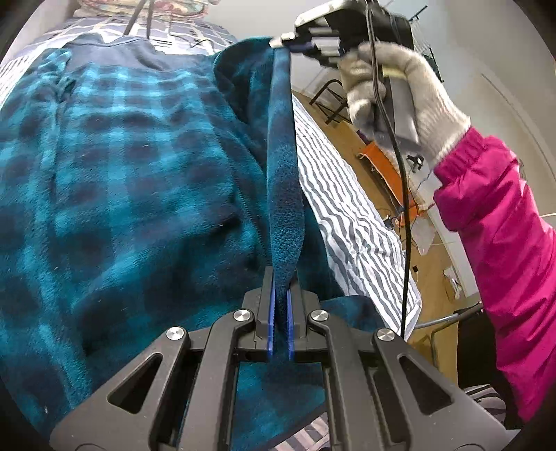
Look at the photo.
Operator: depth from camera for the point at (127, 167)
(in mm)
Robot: Somewhere near 152 mm.
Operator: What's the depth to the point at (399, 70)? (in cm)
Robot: The depth is 14.4 cm.
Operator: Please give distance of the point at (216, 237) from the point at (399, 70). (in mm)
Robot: Roughly 230 mm in a straight line.
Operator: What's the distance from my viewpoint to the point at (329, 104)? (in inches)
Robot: 80.6 in from the camera.
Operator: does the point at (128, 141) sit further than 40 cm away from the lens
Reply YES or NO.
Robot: NO.
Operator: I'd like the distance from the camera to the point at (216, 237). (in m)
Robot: About 0.160 m.
